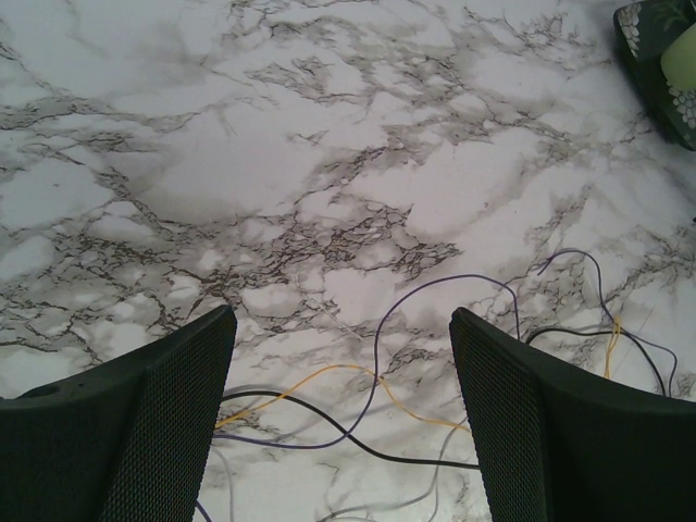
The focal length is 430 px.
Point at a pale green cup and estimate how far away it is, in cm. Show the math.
Pixel: (678, 62)
Edge pixels: (678, 37), (678, 89)
Size in pixels = 89 - 37 = 52 px
Real size: about 6.0 cm
Distance = focal length * real size / size in pixels = 430 * 6.0 / 52 = 49.6 cm
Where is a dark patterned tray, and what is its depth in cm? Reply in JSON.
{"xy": [648, 26], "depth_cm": 54.1}
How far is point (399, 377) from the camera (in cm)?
30.7
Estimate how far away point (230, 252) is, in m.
0.28
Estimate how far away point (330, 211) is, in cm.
31.7
